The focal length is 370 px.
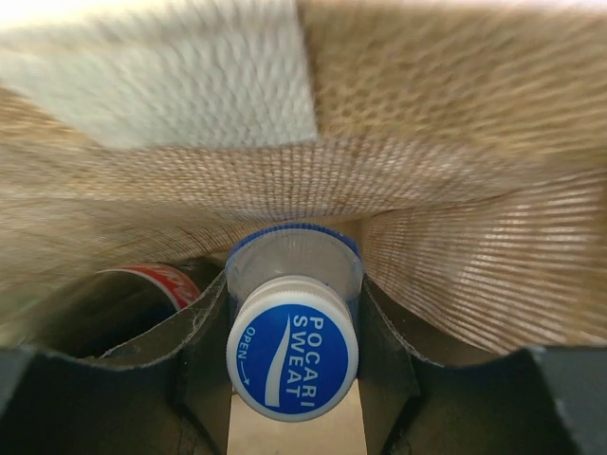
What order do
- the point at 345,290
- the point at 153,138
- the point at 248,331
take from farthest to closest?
the point at 345,290 → the point at 248,331 → the point at 153,138

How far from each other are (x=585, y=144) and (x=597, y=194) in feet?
0.035

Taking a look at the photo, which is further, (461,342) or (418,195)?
(418,195)

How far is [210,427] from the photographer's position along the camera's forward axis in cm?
8.7

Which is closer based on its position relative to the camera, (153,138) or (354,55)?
(354,55)

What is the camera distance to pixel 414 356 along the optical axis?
2.64 inches

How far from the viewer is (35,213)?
0.134 metres

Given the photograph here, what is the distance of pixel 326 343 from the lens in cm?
9.5

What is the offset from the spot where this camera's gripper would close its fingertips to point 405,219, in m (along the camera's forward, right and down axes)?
(0.017, 0.048, -0.025)

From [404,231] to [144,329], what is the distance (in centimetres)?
11.2

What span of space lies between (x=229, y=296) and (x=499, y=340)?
76 mm

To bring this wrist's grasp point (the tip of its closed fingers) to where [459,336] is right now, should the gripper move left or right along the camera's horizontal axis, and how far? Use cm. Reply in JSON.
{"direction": "right", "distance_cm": 4.7}

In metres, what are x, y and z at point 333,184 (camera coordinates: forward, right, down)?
(0.098, 0.008, -0.012)

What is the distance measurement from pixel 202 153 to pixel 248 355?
0.052 meters

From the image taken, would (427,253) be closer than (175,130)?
No

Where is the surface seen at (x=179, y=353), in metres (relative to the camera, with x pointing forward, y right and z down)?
(0.073, -0.024, 0.025)

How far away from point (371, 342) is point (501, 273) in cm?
3.7

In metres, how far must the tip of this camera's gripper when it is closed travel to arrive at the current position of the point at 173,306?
0.051

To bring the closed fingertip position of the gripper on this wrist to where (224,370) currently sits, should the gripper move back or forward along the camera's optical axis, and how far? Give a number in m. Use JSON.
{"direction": "back", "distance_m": 0.046}

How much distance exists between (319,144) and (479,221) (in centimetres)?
6.0

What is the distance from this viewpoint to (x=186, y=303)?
0.517 ft

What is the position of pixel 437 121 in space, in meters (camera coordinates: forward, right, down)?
(0.064, 0.024, -0.019)

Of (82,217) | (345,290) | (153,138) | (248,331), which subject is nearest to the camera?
(153,138)

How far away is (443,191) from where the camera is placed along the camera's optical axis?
0.333 feet

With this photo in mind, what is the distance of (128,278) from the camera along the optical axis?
0.470 ft

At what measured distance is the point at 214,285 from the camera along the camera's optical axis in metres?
0.125

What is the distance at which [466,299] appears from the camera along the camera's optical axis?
0.105m
